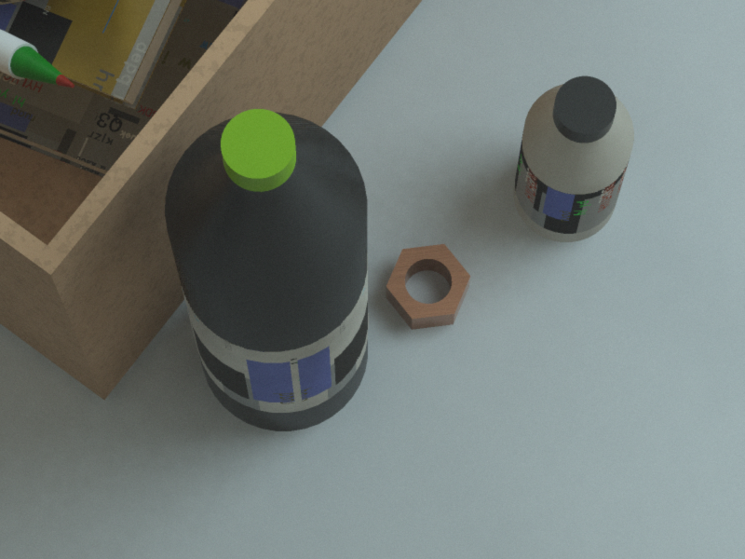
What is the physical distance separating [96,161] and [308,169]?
300 millimetres

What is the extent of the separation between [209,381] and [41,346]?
88 millimetres

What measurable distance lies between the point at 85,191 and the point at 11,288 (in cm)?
15.1

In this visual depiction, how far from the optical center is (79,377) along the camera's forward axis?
125.1cm

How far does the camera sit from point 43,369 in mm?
1269

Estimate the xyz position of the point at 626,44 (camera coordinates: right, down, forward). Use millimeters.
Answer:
(139, -129, 1323)

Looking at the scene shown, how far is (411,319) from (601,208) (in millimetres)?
114

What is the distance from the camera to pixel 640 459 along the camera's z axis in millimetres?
1255

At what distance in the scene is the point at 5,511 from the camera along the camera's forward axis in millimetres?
1246

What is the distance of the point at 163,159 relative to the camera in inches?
42.96

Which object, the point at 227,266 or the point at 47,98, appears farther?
the point at 47,98

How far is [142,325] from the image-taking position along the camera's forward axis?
1235 mm

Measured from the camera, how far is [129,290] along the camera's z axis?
117.5cm

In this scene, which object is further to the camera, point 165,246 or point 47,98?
point 47,98

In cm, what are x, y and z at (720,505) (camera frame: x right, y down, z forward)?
(17.9, 11.6, 124.8)

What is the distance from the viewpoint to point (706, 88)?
1316mm

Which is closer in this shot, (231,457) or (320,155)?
(320,155)
